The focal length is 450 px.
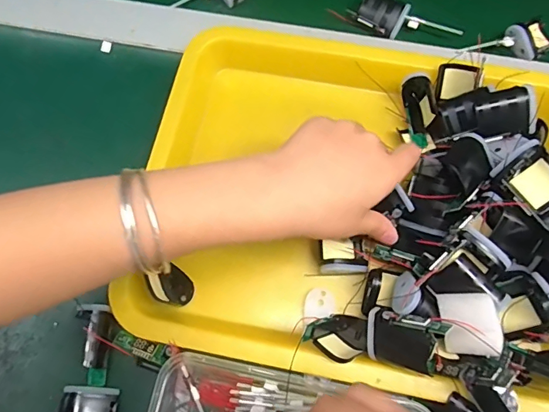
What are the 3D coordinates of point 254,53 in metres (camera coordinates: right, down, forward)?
(-0.017, -0.130, 0.381)

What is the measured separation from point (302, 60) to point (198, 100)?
0.096 meters

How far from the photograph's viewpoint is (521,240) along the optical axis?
12.06 inches

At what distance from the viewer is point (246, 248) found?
1.132 ft

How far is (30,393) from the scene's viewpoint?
12.62 inches

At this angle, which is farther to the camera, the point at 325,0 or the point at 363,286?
the point at 325,0

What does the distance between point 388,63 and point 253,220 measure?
220 millimetres

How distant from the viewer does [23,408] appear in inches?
12.49

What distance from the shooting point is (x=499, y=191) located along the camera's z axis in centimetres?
30.2

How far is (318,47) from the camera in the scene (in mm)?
387

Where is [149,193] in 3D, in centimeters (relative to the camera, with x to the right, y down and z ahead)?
(-6.2, -0.6, 22.2)

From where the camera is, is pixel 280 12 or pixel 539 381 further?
pixel 280 12

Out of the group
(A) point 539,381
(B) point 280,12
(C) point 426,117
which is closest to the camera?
(A) point 539,381

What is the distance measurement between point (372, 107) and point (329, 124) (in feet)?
0.372

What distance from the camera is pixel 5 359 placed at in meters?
0.325

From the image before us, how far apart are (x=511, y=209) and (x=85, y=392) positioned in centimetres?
30.7

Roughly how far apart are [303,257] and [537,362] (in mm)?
171

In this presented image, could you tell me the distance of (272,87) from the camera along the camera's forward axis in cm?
37.8

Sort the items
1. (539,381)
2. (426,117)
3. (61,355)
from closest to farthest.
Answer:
(539,381) → (61,355) → (426,117)

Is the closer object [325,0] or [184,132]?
[184,132]

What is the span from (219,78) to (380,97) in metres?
0.136

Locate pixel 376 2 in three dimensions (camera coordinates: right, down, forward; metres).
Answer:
(0.094, -0.186, 0.408)

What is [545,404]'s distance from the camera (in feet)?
0.924
